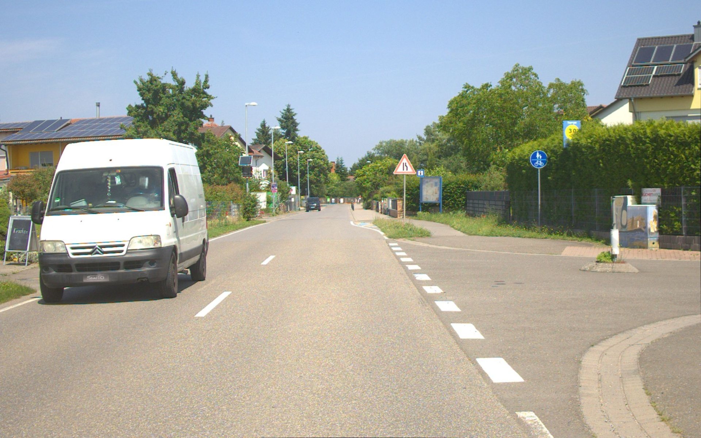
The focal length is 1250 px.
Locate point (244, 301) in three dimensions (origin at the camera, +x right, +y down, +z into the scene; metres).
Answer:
(-1.45, 1.21, 17.49)

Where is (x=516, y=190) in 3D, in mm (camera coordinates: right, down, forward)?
(7455, -1053, 55398)

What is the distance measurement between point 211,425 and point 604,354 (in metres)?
4.94

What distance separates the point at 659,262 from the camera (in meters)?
27.8

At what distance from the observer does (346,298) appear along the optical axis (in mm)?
18143

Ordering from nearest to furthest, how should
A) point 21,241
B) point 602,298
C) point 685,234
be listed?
point 602,298 < point 21,241 < point 685,234

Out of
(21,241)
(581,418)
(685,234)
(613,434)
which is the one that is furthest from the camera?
(685,234)

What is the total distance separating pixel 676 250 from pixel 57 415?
25489 millimetres

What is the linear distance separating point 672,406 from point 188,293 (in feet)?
37.2

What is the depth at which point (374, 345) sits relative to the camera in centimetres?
1259

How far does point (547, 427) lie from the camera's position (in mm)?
8091

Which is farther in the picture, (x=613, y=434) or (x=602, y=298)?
(x=602, y=298)

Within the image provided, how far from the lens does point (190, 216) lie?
19542 millimetres

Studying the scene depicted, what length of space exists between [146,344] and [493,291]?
25.6 feet

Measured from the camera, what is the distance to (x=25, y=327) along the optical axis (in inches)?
584

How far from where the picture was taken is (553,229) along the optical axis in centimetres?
4030

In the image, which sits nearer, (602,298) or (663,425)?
(663,425)

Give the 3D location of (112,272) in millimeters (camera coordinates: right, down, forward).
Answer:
(-3493, 856, 18554)

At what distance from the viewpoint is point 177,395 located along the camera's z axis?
9.35 meters

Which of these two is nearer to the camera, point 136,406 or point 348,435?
point 348,435

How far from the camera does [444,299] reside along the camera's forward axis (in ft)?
58.3

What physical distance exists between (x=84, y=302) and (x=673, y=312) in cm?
836

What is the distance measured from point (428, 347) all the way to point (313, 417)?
4107 mm
